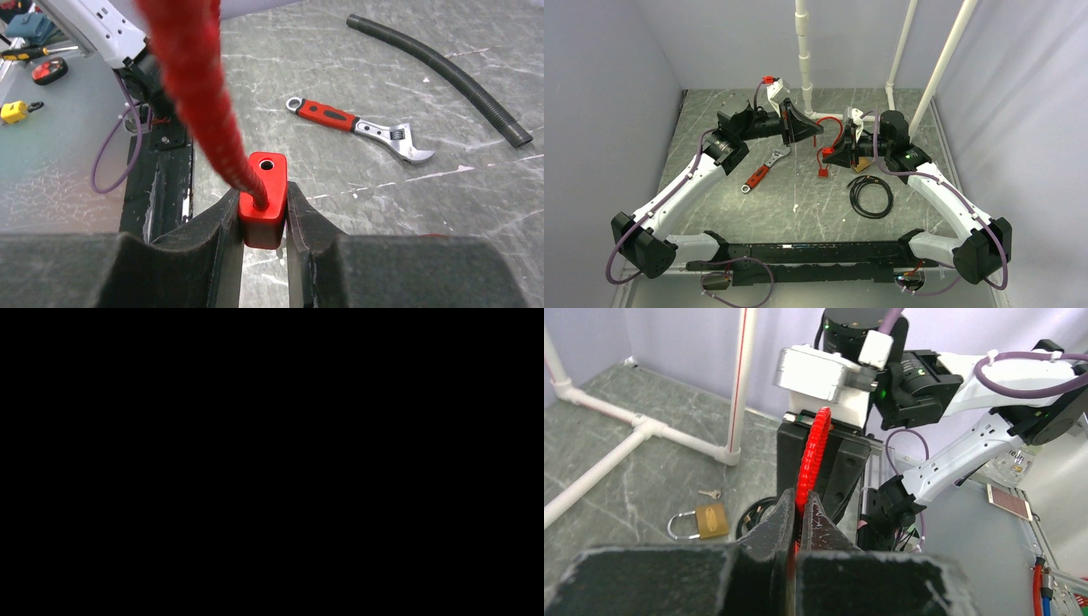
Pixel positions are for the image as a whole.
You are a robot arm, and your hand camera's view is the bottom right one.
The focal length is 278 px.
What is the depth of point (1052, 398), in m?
0.355
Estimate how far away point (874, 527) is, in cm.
61.0
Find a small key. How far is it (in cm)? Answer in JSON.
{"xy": [712, 493], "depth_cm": 56.2}
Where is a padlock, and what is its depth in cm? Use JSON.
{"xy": [701, 523], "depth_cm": 50.0}
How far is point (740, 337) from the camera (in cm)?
39.8
